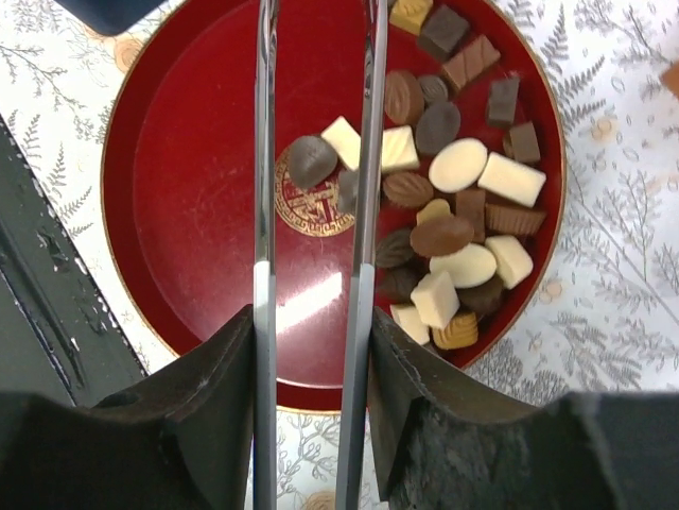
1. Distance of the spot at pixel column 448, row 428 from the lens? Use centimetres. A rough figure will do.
5 centimetres
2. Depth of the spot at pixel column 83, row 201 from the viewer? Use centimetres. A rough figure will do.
34 centimetres
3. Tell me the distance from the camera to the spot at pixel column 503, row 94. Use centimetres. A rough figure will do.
28 centimetres
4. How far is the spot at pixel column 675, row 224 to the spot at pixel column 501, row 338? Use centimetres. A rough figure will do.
14 centimetres
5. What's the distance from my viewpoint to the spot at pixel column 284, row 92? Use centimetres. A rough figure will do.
32 centimetres
